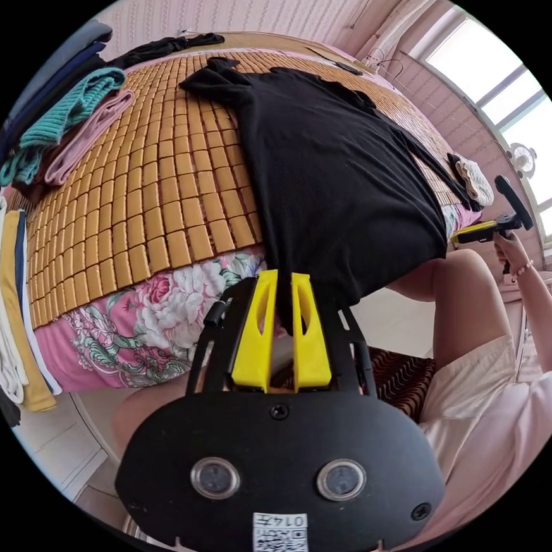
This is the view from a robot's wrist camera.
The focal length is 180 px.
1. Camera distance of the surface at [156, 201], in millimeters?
202 mm
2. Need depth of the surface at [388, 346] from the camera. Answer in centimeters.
114.9 cm
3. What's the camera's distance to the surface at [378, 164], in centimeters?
30.1 cm
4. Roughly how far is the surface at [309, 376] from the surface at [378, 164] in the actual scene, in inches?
16.8 in
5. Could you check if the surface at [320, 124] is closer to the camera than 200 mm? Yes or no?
no
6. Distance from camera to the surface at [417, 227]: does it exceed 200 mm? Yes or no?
yes
